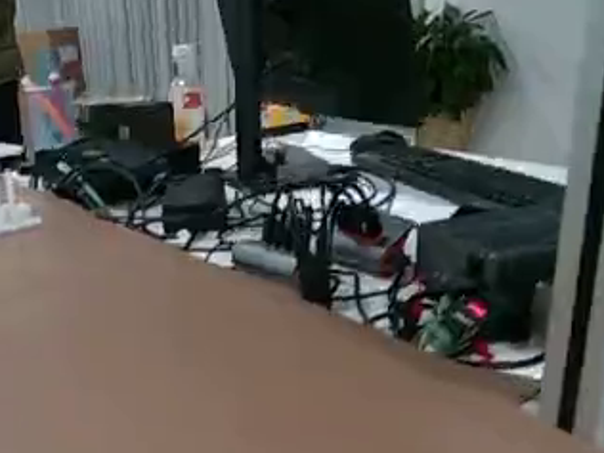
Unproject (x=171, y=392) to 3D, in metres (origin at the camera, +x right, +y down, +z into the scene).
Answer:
(-0.091, 0.116, 0.500)

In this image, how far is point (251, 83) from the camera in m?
1.165

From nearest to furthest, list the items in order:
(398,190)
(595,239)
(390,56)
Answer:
(595,239), (390,56), (398,190)

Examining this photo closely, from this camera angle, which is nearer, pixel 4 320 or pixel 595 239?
pixel 595 239

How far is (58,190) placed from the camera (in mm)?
1096

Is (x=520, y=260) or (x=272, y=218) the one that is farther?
(x=272, y=218)

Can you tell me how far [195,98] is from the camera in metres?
1.449

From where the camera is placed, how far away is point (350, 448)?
433 millimetres

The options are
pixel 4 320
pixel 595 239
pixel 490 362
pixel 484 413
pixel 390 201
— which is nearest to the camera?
pixel 595 239

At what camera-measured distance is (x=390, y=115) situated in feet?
3.392

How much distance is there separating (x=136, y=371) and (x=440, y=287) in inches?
11.20

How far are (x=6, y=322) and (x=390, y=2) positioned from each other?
2.011ft

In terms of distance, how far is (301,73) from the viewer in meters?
1.165

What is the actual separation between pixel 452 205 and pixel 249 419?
64.7cm

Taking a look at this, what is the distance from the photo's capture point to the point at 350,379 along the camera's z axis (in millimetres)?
520

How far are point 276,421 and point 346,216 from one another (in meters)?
0.364

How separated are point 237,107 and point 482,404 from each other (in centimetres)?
78.0

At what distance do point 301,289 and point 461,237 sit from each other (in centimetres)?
14.9

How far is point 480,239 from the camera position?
0.672 m

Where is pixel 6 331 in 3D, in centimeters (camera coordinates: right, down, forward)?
(-25.2, 8.9, 60.1)

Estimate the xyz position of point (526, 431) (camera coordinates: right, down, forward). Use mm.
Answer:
(134, 123, 452)

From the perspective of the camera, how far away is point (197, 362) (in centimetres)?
54.4

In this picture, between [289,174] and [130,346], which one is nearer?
[130,346]
